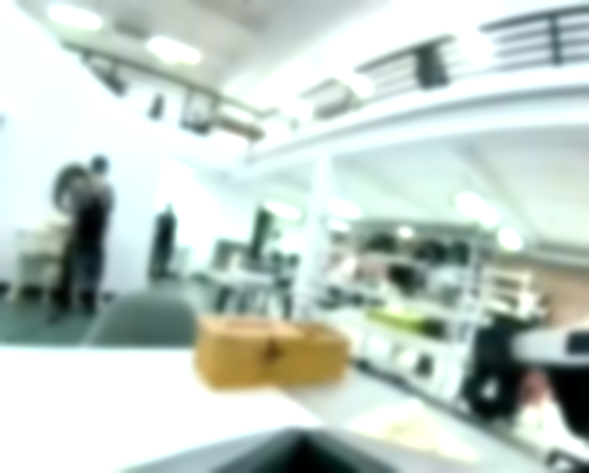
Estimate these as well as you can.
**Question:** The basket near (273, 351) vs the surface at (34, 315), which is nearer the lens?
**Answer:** the basket near (273, 351)

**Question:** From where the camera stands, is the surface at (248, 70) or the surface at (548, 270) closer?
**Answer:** the surface at (548, 270)

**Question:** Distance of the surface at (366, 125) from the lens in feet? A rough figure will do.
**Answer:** roughly 11 feet

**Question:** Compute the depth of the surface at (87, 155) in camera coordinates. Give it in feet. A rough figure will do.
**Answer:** roughly 10 feet

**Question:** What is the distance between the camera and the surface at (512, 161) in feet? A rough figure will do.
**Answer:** roughly 10 feet

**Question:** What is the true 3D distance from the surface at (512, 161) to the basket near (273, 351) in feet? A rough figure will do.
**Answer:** roughly 13 feet

